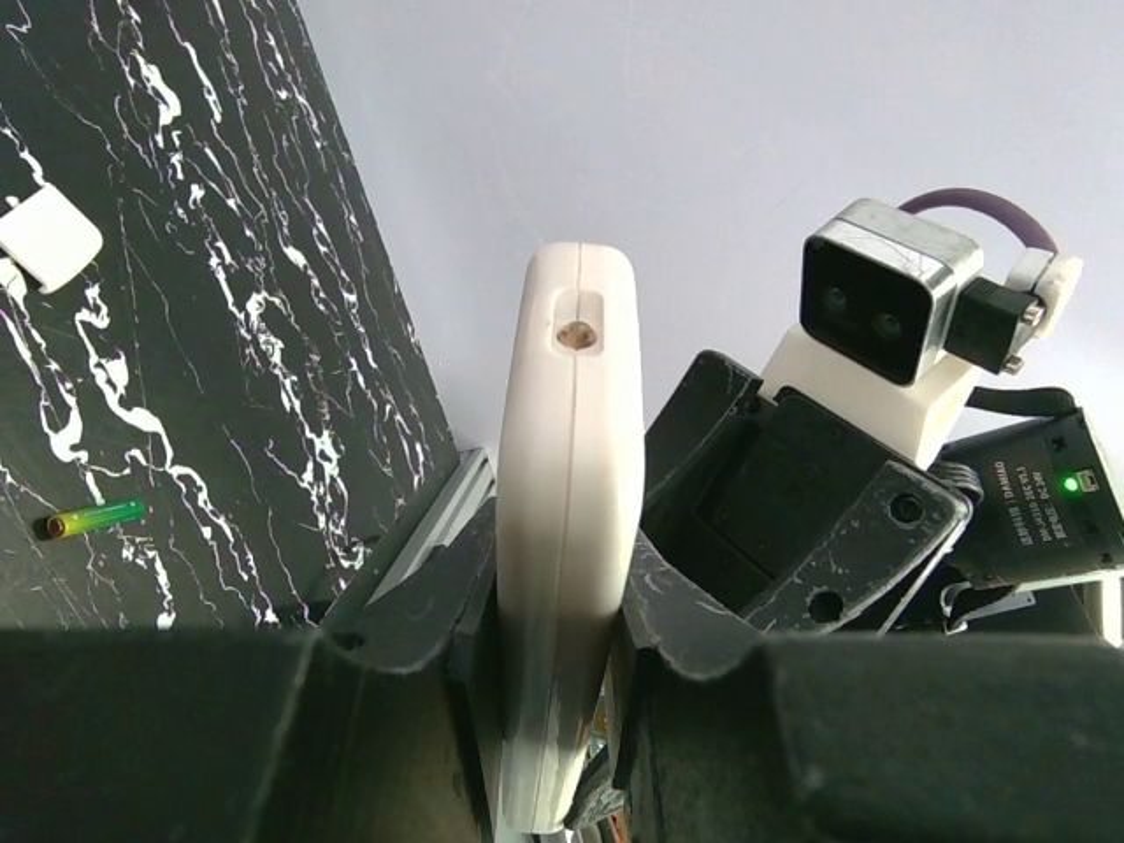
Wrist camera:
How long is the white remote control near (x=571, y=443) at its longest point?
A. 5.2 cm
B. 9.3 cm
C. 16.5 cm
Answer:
B.
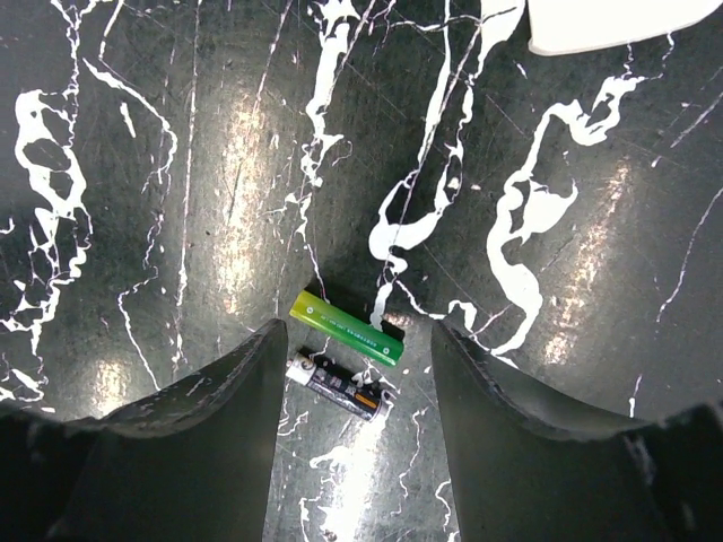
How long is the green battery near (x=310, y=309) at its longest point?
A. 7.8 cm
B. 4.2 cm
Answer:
B.
